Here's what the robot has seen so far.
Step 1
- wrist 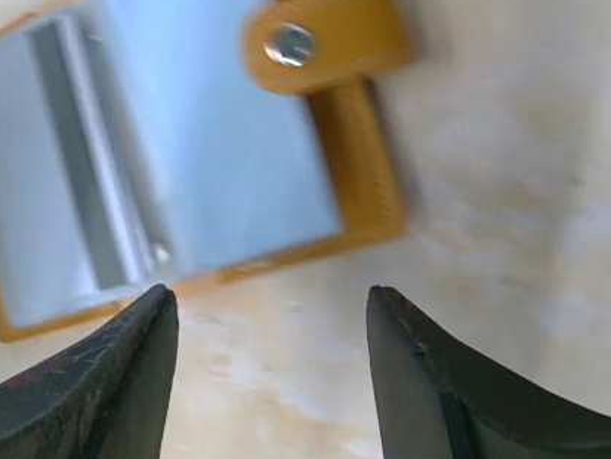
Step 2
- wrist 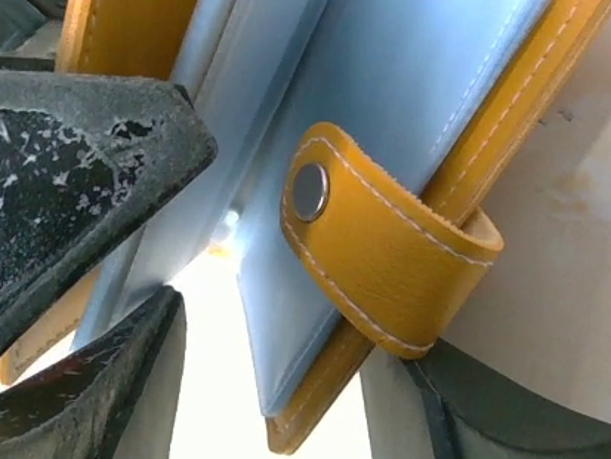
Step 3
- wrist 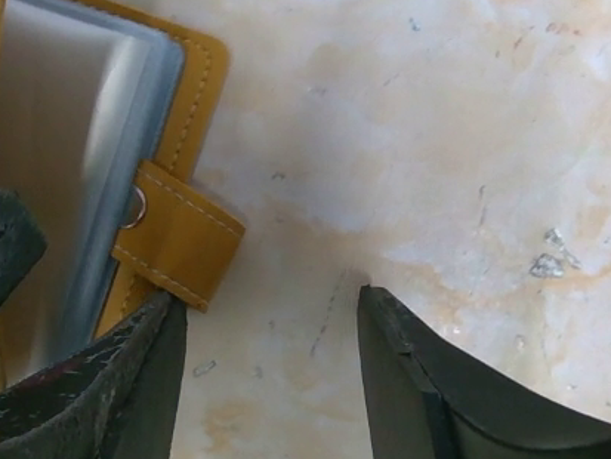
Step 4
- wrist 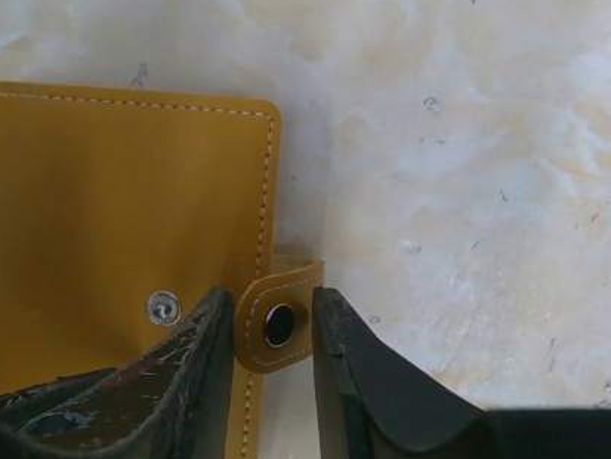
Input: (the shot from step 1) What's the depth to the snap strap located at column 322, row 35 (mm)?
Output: 148 mm or so.
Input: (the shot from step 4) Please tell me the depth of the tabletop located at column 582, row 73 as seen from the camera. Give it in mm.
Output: Close to 169 mm.
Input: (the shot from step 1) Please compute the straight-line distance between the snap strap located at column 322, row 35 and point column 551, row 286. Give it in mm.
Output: Somewhere around 82 mm.
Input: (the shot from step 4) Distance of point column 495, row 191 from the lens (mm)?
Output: About 172 mm.
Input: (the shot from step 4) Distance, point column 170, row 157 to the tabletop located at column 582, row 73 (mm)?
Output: roughly 109 mm
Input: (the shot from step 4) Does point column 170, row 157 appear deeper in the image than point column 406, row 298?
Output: No.
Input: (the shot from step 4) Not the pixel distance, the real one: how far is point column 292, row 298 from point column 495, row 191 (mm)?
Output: Looks like 64 mm.
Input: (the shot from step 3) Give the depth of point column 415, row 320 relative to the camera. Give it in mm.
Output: Roughly 120 mm.
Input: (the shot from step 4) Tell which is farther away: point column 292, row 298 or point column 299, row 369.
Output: The more distant is point column 299, row 369.
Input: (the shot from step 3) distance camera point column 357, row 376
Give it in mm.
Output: Approximately 156 mm.
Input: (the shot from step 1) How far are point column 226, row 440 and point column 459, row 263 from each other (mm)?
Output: Just about 94 mm.
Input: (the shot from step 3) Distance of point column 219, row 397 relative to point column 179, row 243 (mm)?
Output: It comes to 40 mm.
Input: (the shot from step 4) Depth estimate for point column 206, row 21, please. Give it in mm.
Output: About 168 mm from the camera.
